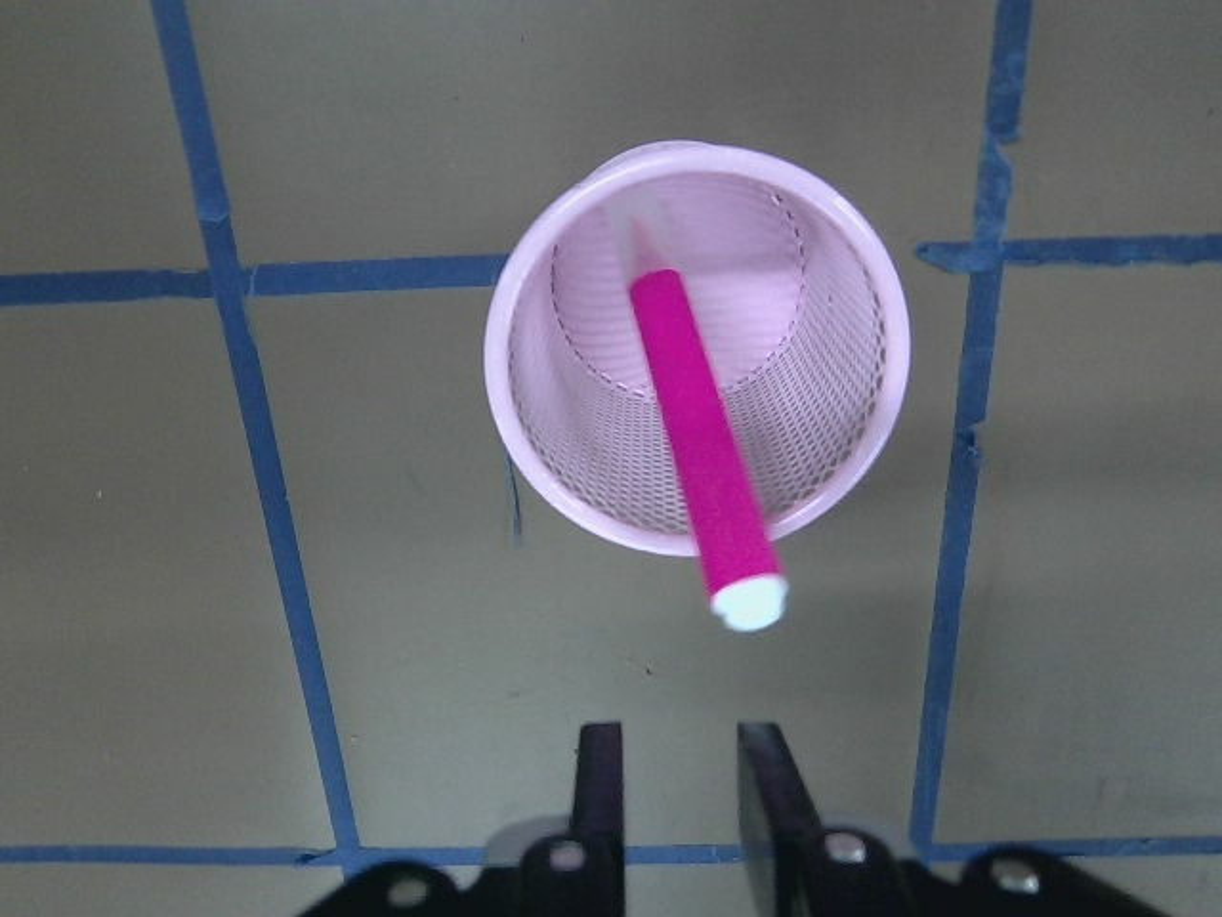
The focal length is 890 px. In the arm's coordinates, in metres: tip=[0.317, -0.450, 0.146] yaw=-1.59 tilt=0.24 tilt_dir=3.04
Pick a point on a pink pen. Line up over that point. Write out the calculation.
Pink pen: pixel (703, 444)
Where the gripper would land: (657, 470)
Offset right in the picture ≈ 0.009 m
Offset up in the picture ≈ 0.041 m
Picture right, in the arm's axes = (cos(yaw), sin(yaw)) = (cos(-1.59), sin(-1.59)) = (-0.019, -1.000)
Picture up, in the arm's axes = (-sin(yaw), cos(yaw)) = (1.000, -0.019)
Move = offset right × picture right + offset up × picture up = 0.009 × (-0.019, -1.000) + 0.041 × (1.000, -0.019) = (0.041, -0.010) m
New position = tip + move = (0.317, -0.450) + (0.041, -0.010) = (0.358, -0.460) m
Length of the move = √(0.041² + (-0.010)²) = 0.042 m
Lined up before the move (within 0.02 m)? 0.042 ≥ 0.02, so no
